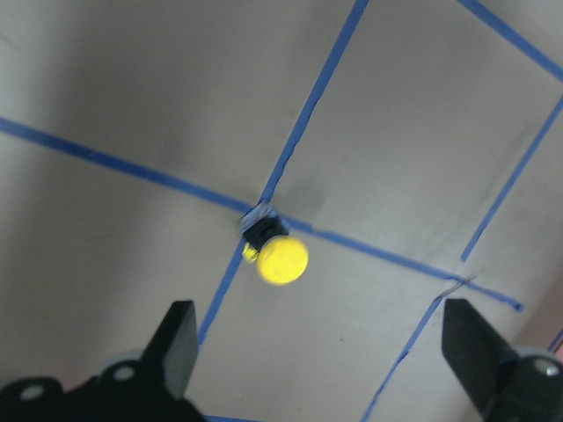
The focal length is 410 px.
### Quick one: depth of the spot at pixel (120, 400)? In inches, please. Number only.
3.5

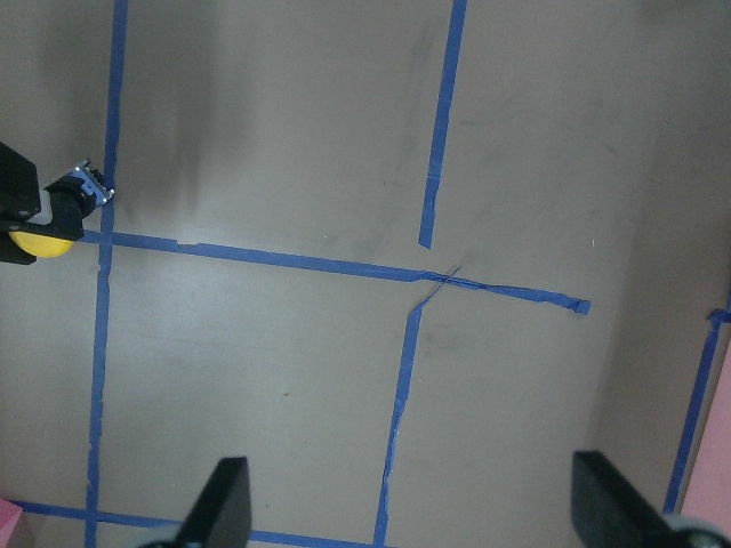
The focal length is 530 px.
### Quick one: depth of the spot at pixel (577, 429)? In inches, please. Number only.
17.1

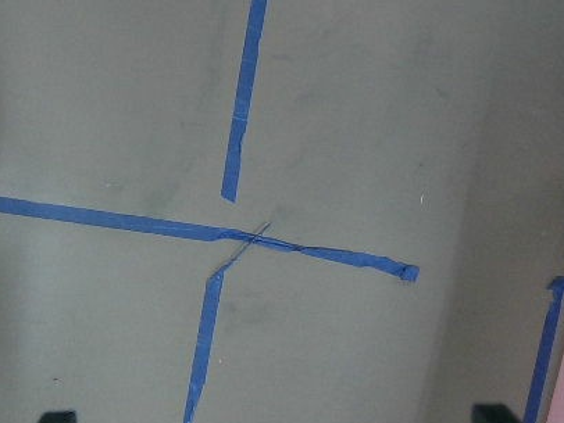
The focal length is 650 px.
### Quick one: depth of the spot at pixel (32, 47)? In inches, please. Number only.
15.2

